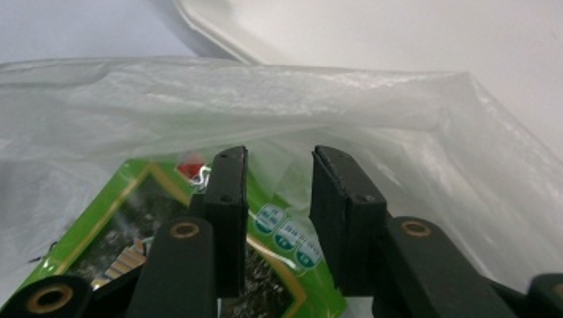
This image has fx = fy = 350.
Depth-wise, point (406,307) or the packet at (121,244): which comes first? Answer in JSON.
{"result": "point (406,307)"}
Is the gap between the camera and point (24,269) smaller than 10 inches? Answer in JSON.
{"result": true}
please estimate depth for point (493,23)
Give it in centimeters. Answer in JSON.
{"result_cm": 16.4}
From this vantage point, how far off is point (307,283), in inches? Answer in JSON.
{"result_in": 4.7}
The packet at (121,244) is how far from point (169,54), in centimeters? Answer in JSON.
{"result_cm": 11.2}
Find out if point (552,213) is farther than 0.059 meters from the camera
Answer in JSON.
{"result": true}
